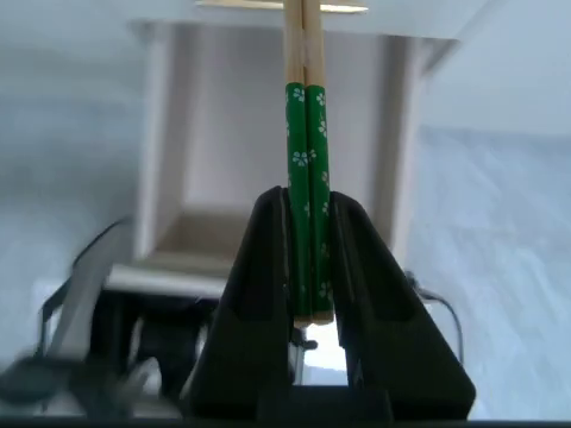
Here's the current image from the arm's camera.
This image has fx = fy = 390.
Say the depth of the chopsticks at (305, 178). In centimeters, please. ~11.6 centimeters
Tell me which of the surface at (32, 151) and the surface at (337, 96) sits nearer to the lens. The surface at (337, 96)
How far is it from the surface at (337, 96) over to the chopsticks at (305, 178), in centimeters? ~57.6 centimeters
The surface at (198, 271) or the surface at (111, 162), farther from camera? The surface at (111, 162)
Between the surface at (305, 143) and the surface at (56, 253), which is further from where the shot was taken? The surface at (56, 253)
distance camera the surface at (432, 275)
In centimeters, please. ~102.1 centimeters
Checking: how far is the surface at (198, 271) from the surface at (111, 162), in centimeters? ~71.9 centimeters
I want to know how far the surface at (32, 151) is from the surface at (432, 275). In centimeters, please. ~116.6 centimeters
